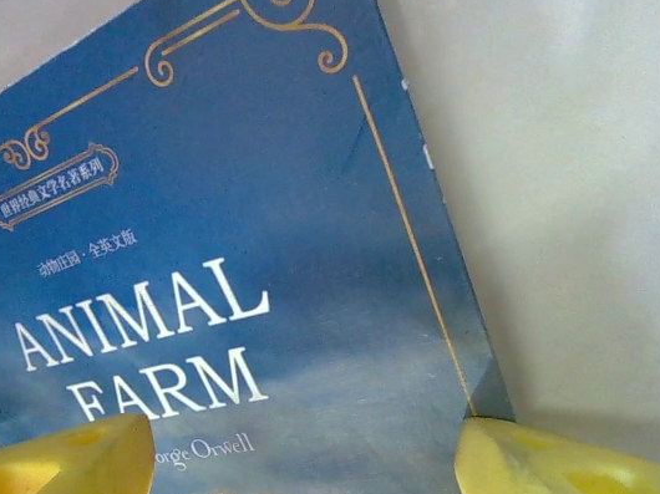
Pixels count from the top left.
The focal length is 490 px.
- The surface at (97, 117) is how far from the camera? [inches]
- Close to 3.7 inches.
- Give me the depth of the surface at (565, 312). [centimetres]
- The camera is 8.4 centimetres from the surface at (565, 312).
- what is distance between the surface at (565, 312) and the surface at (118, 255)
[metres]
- approx 0.088 metres
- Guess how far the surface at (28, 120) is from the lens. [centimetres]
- Its depth is about 10.0 centimetres.
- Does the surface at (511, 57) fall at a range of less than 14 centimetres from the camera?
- Yes
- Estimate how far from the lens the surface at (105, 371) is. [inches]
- Depth: 4.6 inches.
